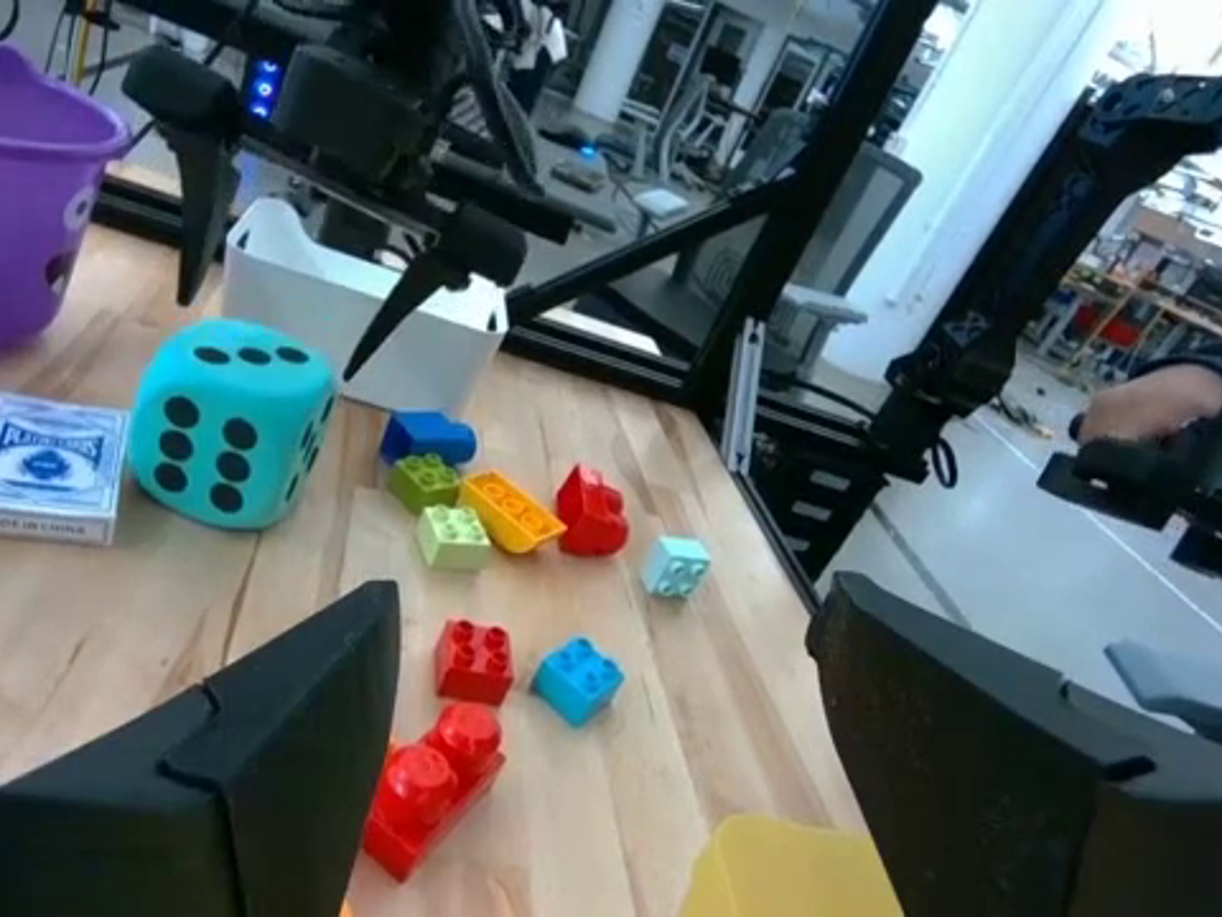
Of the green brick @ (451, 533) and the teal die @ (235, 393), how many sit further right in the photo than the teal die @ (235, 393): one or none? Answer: One.
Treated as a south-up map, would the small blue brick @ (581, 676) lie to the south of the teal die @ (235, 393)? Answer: No.
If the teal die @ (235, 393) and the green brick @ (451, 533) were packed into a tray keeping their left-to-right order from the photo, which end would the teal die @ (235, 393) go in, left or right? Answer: Left.
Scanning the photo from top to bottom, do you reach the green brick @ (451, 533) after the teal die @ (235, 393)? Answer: Yes.
